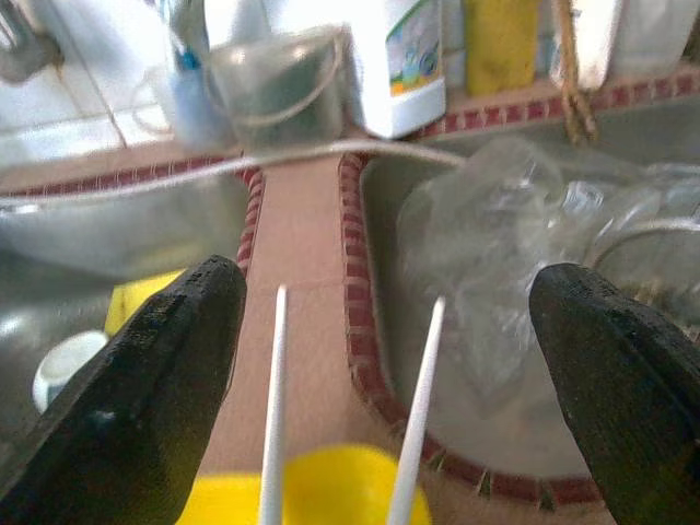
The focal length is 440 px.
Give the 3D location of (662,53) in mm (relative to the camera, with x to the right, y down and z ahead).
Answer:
(290, -191, 413)

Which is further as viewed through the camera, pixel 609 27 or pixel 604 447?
pixel 609 27

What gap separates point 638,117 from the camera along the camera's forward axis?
1.372 ft

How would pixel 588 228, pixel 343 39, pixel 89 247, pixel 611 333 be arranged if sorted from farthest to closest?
pixel 89 247
pixel 588 228
pixel 343 39
pixel 611 333

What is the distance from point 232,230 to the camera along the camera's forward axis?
0.46 meters

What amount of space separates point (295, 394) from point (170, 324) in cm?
16.1

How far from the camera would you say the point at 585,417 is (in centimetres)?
8.2

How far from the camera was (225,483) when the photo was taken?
128 millimetres

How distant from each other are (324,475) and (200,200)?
14.06 inches

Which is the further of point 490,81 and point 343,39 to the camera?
point 490,81

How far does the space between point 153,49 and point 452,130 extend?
1.015ft

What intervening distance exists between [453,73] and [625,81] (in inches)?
6.40

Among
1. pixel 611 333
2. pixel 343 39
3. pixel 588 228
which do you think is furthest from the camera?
pixel 588 228

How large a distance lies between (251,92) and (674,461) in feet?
1.22

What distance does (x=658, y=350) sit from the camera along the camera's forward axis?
0.07m

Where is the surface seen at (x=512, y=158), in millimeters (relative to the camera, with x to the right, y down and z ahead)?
(145, -90, 400)

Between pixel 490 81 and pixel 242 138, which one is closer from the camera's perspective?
pixel 242 138

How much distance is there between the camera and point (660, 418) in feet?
0.20

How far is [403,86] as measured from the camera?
38.1 centimetres

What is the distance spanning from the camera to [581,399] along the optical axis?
83 mm

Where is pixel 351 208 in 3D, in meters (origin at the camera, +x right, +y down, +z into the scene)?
(-0.001, -0.038, 0.340)

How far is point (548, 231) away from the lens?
0.42 meters

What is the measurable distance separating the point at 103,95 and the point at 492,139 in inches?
16.03
